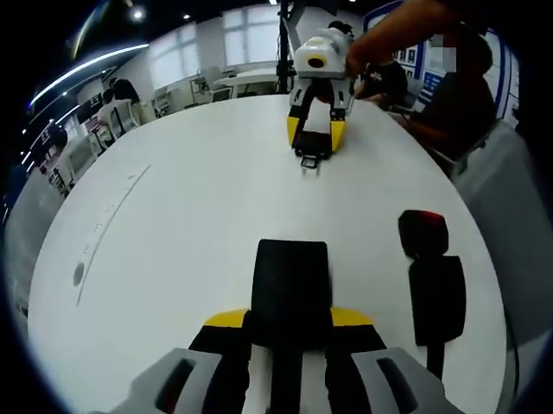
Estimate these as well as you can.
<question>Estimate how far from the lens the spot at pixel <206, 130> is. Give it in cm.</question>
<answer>About 34.7 cm.</answer>
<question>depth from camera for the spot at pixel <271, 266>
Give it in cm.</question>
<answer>Close to 10.9 cm.</answer>
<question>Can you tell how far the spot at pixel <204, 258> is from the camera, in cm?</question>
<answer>Around 15.4 cm.</answer>
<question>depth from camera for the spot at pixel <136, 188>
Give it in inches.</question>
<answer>The camera is 9.2 in from the spot at pixel <136, 188>.</answer>
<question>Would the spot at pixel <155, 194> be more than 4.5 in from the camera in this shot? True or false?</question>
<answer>true</answer>
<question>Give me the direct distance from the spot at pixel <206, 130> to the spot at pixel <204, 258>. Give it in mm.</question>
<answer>319 mm or so.</answer>
